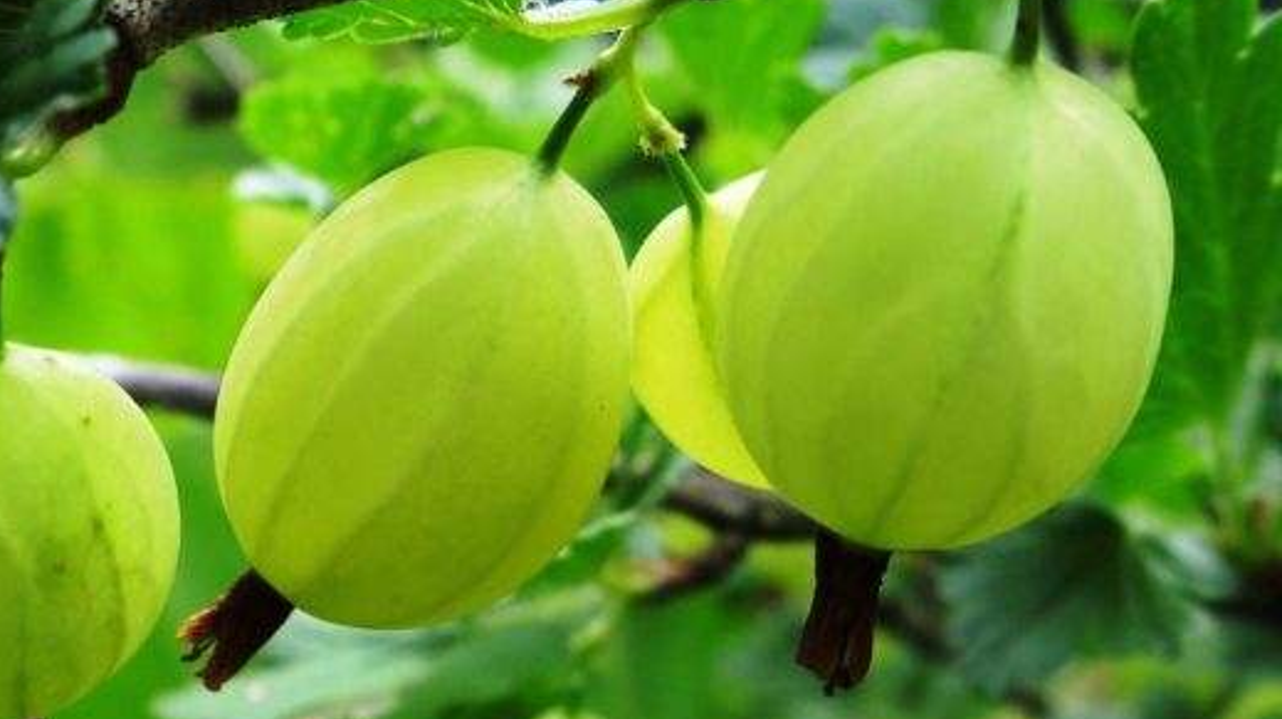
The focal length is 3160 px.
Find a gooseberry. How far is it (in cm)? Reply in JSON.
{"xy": [947, 300], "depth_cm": 12.5}
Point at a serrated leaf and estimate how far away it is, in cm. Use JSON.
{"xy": [374, 678], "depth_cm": 21.9}
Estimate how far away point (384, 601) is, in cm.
13.7
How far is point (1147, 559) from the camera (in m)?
0.214
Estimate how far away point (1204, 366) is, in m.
0.198
